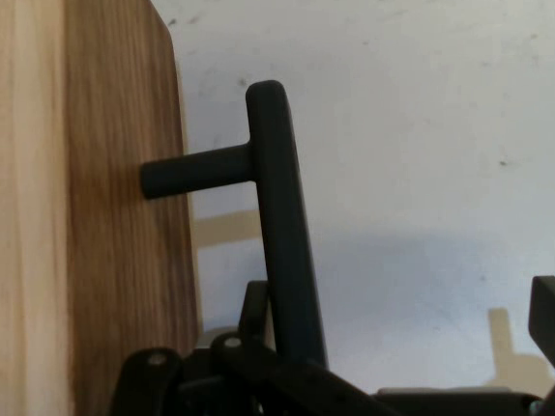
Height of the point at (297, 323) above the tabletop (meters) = 0.082
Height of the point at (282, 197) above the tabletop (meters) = 0.082
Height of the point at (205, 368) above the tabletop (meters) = 0.120
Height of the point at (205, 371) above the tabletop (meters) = 0.120
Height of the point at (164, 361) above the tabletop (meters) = 0.132
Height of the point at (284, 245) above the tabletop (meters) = 0.082
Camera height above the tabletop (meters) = 0.250
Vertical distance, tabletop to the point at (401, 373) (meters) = 0.000
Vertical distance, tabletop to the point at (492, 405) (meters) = 0.132
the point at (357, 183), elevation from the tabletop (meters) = 0.000
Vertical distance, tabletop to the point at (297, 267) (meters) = 0.082
